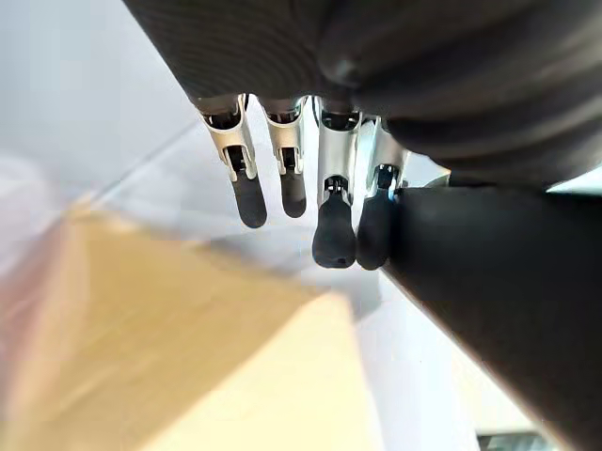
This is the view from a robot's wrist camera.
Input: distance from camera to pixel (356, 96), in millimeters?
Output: 62
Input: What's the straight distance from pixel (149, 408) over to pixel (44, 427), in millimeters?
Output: 54
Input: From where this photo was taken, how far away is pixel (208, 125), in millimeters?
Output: 118
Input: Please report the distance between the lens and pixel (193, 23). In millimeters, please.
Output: 61
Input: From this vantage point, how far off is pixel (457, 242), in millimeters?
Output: 78
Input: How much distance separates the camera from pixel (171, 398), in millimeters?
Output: 176
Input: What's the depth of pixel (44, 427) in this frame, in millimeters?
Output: 160
